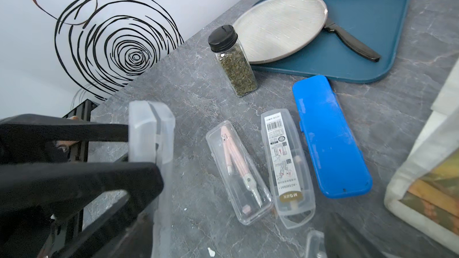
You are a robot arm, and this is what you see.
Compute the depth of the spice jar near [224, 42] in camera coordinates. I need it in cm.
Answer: 27.0 cm
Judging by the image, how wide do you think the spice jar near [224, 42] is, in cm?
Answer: 3.9 cm
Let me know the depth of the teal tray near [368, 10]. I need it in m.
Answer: 0.338 m
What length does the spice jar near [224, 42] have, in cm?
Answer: 10.9 cm
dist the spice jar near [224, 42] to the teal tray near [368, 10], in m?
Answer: 0.268 m
